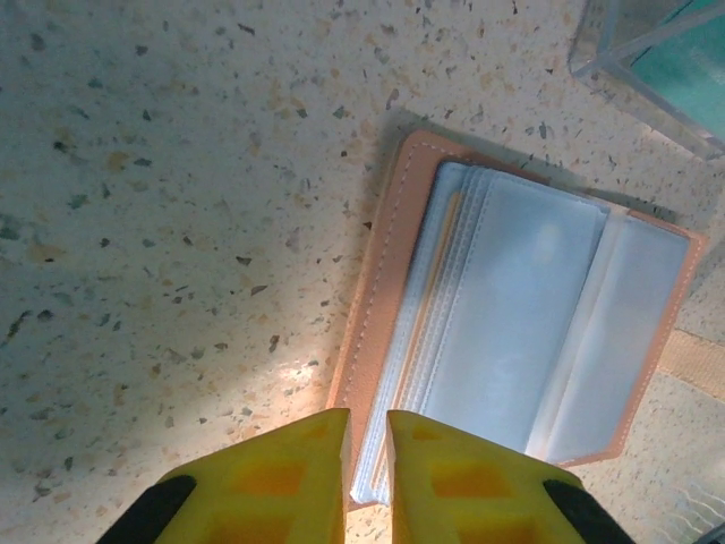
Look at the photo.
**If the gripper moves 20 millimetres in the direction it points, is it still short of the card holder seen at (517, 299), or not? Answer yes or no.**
Yes

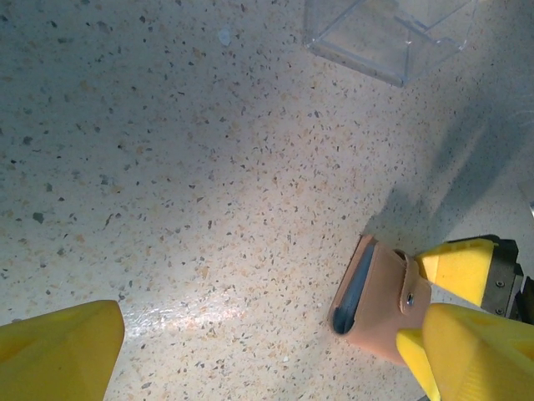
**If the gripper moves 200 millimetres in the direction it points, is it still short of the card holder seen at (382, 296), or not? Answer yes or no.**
No

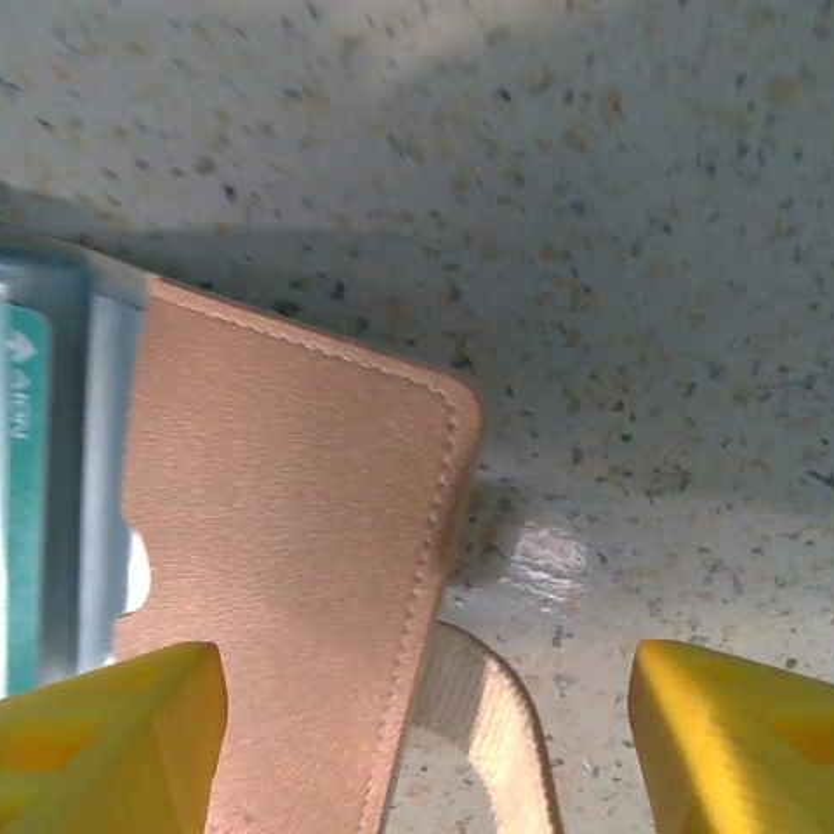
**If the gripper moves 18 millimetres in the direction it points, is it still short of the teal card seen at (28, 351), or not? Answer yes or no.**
Yes

